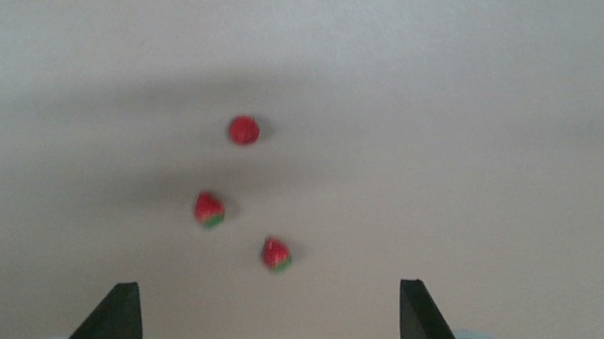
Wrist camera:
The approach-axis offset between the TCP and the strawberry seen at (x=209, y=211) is 315 millimeters.
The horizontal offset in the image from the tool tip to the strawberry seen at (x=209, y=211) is 85 millimeters left.
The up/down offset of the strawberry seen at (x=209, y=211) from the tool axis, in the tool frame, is 68 millimeters down.
